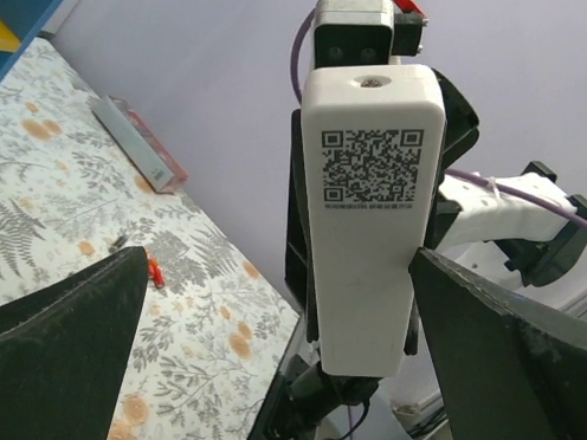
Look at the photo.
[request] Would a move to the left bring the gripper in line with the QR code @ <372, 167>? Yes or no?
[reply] No.
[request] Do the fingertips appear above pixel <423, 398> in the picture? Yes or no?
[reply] Yes.
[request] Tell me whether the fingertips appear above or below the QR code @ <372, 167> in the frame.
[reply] The fingertips appear below the QR code @ <372, 167> in the frame.
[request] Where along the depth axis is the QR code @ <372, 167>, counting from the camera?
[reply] Maybe 11.6 centimetres.
